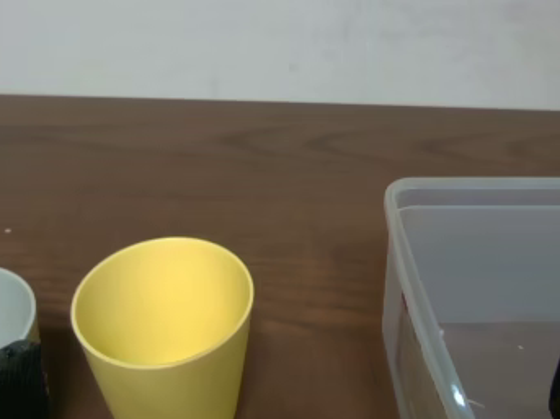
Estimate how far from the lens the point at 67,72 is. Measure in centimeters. 59
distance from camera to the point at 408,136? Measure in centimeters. 54
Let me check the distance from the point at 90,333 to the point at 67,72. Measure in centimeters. 45
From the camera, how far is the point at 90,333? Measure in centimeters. 22
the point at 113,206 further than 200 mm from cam Yes.
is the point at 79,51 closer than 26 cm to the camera No.
